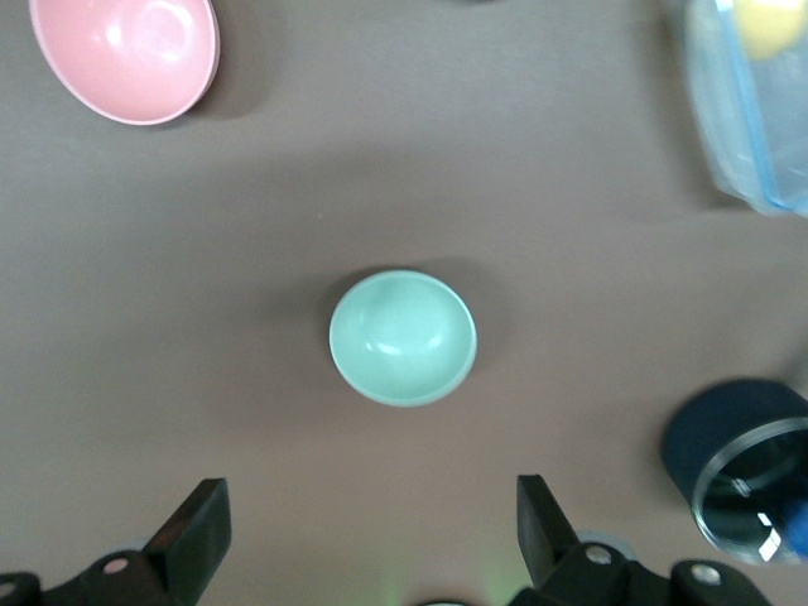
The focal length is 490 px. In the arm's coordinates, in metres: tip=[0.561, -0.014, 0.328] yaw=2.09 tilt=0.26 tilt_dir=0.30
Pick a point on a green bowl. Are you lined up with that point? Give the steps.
Green bowl: pixel (402, 335)
Where the gripper would land: (411, 241)
Offset right in the image: about -0.011 m
Offset up in the image: about -0.095 m
Image right, in the arm's axes = (cos(yaw), sin(yaw)) = (cos(2.09), sin(2.09)) = (-0.496, 0.868)
Image up, in the arm's axes = (-sin(yaw), cos(yaw)) = (-0.868, -0.496)
Move = offset right * image right + offset up * image up = -0.011 * (-0.496, 0.868) + (-0.095) * (-0.868, -0.496) = (0.088, 0.038) m
Goal = tip + move = (0.561, -0.014) + (0.088, 0.038) = (0.649, 0.024) m
Length of the move = sqrt(0.088^2 + 0.038^2) = 0.096 m
Lined up (within 0.02 m)? 0.096 >= 0.02, so no
